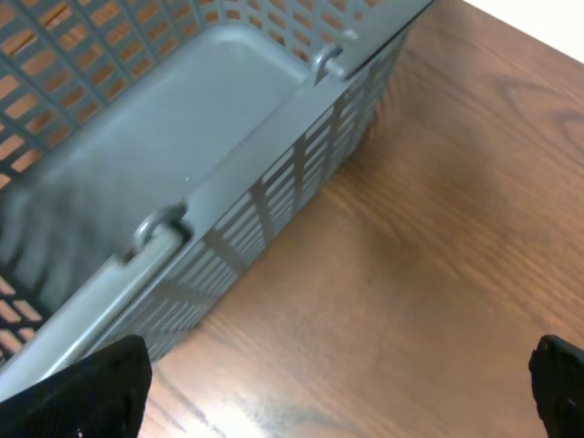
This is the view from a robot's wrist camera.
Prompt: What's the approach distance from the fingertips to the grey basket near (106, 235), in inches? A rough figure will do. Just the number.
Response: 11

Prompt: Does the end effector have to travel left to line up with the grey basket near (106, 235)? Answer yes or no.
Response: yes

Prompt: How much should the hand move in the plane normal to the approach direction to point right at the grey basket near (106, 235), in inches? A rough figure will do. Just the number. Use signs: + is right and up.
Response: -9, -5

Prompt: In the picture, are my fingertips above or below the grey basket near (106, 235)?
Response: below

